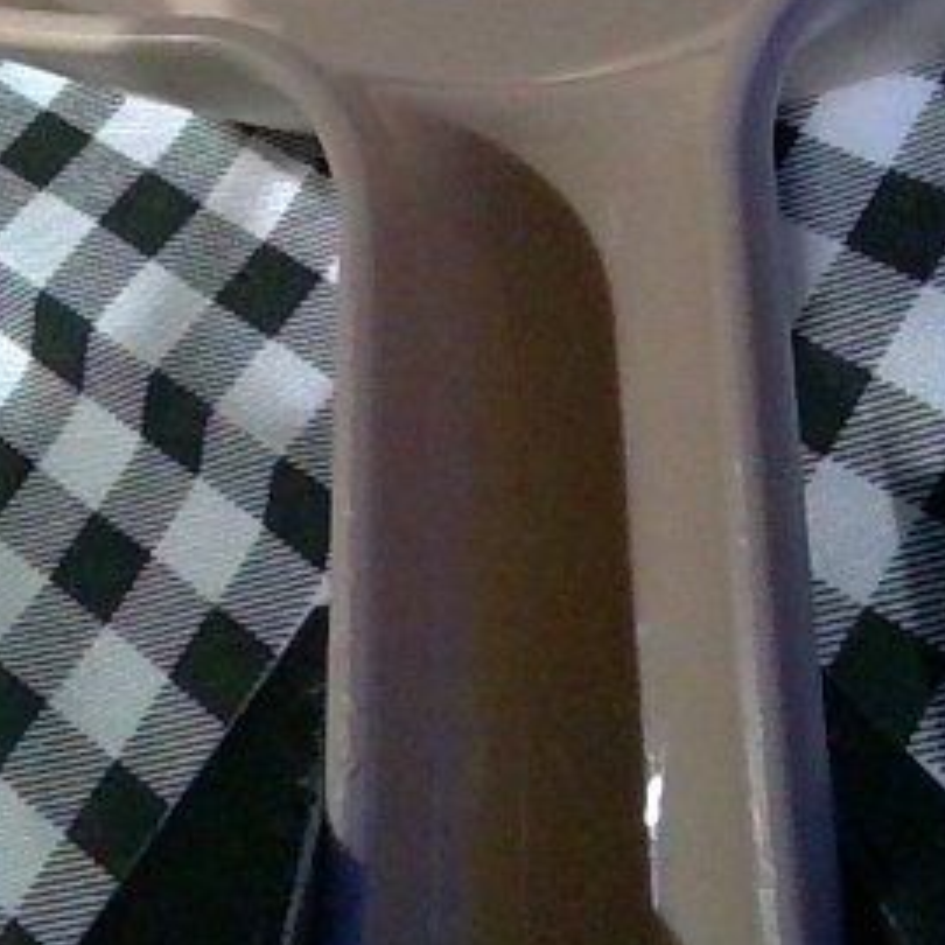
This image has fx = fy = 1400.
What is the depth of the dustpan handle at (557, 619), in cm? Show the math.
Real size: about 2.7 cm
Edges: (337, 619), (806, 619)
Apparent size = 806 - 337 = 469 px
Distance = focal length * real size / apparent size = 1400 * 2.7 / 469 = 8.1 cm
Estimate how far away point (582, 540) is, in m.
0.091
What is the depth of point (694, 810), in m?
0.080
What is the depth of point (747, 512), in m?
0.079
